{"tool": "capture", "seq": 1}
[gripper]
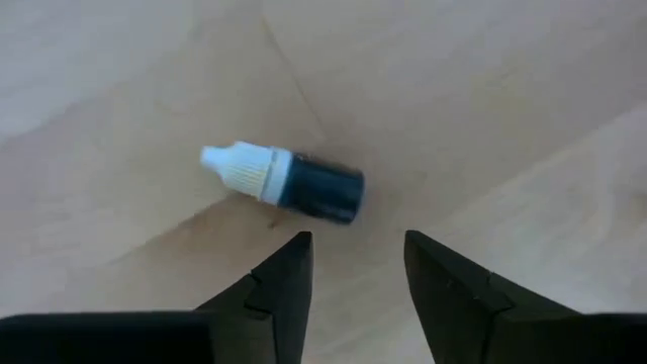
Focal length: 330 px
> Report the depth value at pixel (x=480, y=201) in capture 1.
around 11.8 centimetres
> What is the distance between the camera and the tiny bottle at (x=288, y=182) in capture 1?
around 9.7 centimetres
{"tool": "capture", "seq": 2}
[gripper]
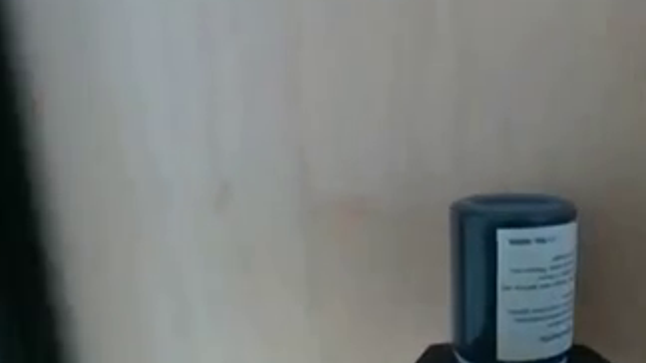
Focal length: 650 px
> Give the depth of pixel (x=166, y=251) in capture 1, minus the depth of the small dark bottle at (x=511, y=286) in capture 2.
2.6 centimetres
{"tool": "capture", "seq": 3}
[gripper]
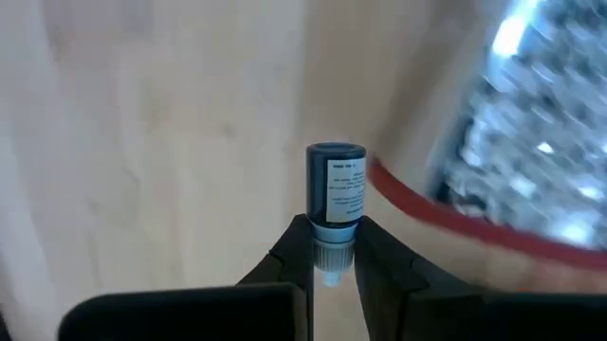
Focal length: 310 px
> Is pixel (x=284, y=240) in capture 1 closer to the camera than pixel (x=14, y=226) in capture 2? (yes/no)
yes
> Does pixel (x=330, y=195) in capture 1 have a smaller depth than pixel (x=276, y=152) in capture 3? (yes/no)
yes
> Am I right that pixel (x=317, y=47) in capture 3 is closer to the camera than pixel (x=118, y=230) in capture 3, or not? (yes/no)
yes
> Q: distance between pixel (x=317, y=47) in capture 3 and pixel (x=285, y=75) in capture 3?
around 2.9 centimetres
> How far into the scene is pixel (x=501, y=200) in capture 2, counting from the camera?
around 8.8 centimetres
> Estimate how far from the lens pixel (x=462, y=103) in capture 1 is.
around 10.9 centimetres
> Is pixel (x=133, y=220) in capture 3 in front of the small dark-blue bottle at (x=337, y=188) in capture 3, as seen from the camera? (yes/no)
no
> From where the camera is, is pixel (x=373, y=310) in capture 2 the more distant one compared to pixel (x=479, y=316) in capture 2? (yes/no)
yes
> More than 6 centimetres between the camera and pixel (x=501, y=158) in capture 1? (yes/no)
yes
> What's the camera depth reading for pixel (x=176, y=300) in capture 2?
around 13.1 centimetres
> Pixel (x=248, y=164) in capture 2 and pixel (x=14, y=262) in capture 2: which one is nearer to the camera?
pixel (x=248, y=164) in capture 2
